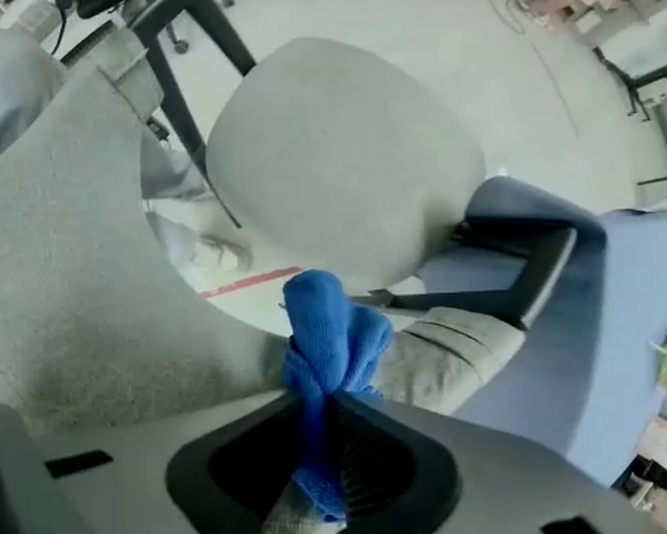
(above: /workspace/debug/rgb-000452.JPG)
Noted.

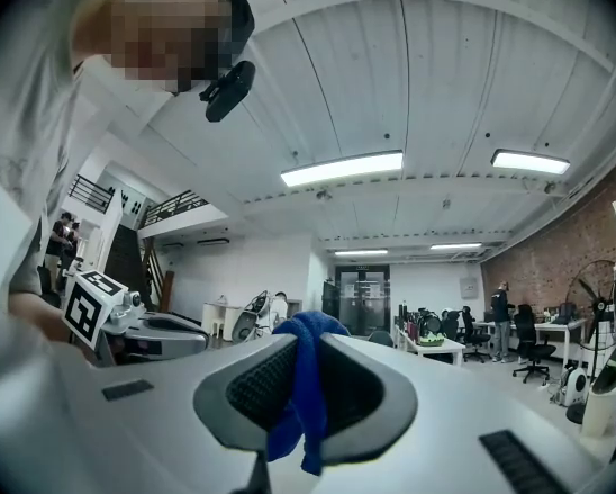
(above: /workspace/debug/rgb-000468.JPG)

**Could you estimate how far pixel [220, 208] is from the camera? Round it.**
277 centimetres

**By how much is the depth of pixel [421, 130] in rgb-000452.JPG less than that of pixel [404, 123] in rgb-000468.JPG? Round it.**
99 centimetres

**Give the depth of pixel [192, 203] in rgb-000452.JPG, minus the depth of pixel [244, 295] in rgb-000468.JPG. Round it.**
-297 centimetres

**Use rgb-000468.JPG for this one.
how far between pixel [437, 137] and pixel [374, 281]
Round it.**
426 centimetres

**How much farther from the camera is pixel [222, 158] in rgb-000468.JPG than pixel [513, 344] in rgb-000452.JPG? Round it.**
179 centimetres

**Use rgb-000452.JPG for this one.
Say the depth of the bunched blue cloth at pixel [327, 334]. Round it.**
11 centimetres

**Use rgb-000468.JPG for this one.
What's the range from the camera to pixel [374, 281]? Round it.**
492 centimetres

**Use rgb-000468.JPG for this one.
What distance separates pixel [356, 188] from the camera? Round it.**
227 centimetres

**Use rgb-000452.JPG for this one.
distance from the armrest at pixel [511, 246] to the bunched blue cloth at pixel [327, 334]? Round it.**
24 centimetres

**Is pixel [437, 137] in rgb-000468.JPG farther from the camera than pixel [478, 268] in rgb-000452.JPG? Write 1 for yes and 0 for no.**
1

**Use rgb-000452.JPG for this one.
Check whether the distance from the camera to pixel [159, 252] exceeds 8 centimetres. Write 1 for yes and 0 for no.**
1

